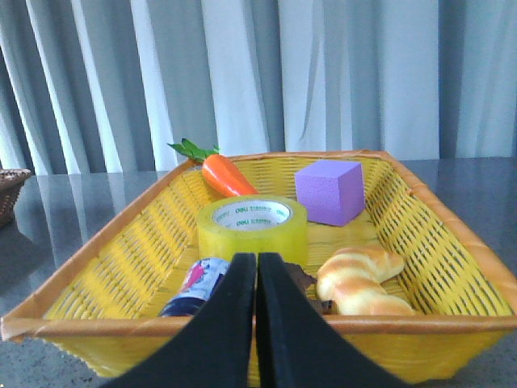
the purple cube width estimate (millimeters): 82
